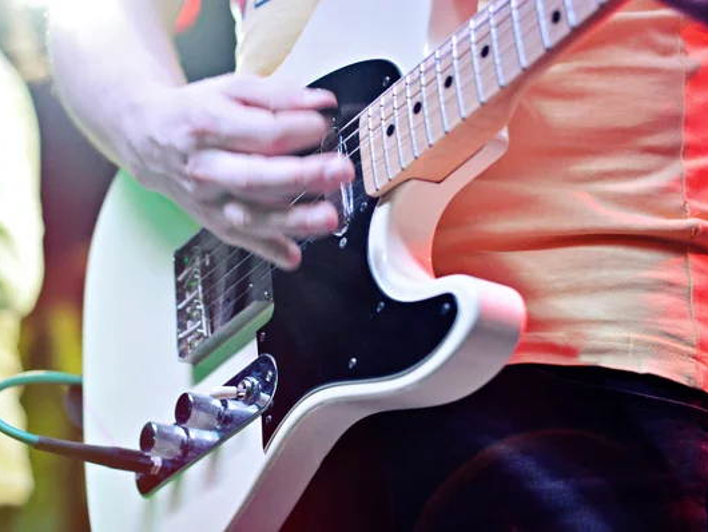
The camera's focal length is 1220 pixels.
(1) Hey, which is nearer the camera, the guitar cable at (64, 445) or the black pickguard at (343, 290)?
Solution: The black pickguard is closest.
(2) Hey, which is nearer the camera, the chrome hardware at (207, 421) or the spot at pixel (414, 374)?
Solution: The spot at pixel (414, 374) is closest.
(3) Hey, which is nearer the camera, the spot at pixel (589, 437) or the guitar bridge at (218, 296)?
Solution: The spot at pixel (589, 437) is closest.
(4) In three-dimensional space, how far apart are the chrome hardware at (207, 421) and the guitar bridge at (218, 296)? Roughly is fine.
Solution: About 11 cm.
